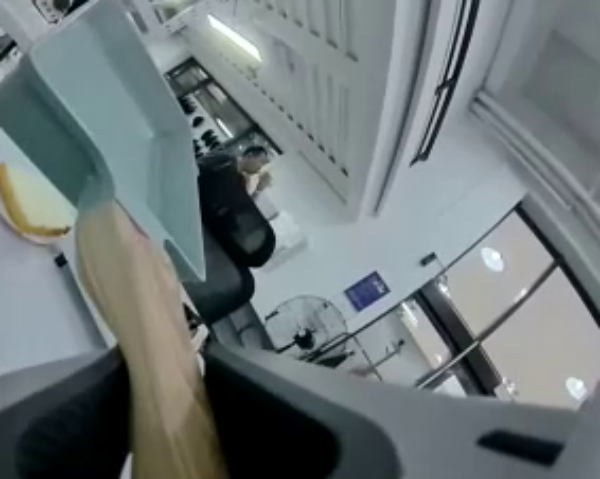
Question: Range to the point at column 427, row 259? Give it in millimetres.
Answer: Around 3977 mm

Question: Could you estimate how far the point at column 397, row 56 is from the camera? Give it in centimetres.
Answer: Around 190.8 cm

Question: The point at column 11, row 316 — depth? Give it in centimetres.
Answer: Around 23.3 cm

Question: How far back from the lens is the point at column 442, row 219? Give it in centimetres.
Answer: Around 417.9 cm

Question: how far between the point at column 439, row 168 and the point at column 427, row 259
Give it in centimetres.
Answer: Around 125.6 cm

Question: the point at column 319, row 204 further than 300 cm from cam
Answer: Yes

